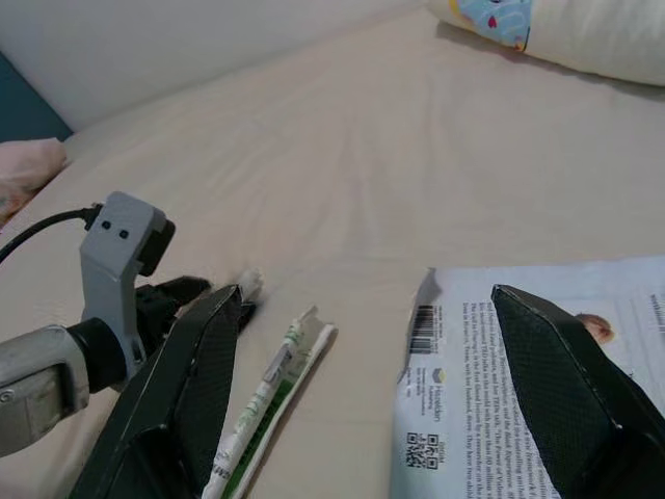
What depth would a depth sensor at the camera report for pixel <489, 261>? Answer: 0.280 m
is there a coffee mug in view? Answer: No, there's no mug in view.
is the point located at <270, 385> more distant from the lens than pixel <253, 246>
(Y/N) Answer: N
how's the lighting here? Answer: It's fairly dim and soft, with no harsh glare.
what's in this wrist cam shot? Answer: Two dark gripper fingers over a pale cloth-like surface, with a printed sheet with a barcode on the right, a thin green-and-white item in the middle and another robotic gripper at the left.
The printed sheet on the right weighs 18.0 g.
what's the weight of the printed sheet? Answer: 18.0 g
